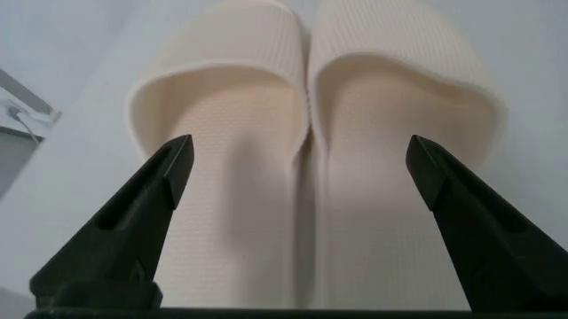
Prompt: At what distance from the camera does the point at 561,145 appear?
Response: 18.2 centimetres

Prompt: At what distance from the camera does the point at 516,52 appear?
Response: 22.0 centimetres

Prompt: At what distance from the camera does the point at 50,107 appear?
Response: 55.9 centimetres

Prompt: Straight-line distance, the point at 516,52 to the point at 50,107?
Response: 71.3 centimetres

